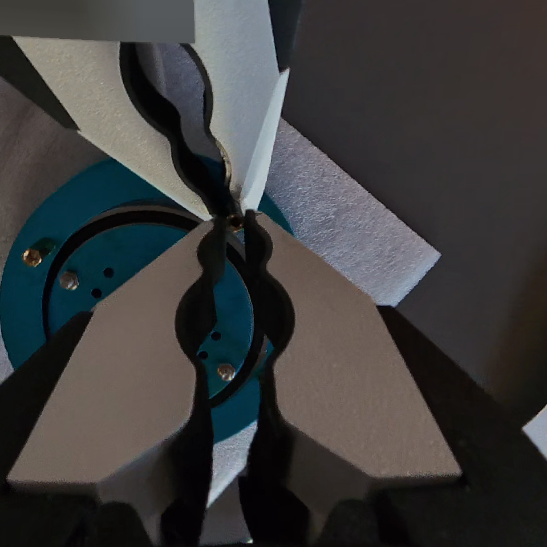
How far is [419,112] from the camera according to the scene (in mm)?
192

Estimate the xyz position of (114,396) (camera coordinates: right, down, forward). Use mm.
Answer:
(-27, 21, 76)

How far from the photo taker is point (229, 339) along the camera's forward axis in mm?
184

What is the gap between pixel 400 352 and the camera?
0.287 ft

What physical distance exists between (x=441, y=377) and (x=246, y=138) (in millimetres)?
84

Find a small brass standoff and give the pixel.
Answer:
(234, 219)

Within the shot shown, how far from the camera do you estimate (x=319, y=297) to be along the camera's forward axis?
0.10 meters

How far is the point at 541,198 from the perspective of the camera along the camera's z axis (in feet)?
0.68

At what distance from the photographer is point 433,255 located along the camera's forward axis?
210 mm

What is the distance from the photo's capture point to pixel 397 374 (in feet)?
0.27

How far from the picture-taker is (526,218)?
0.21 metres

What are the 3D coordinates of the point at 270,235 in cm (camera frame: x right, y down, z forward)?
(-0.1, -1.0, 12.0)
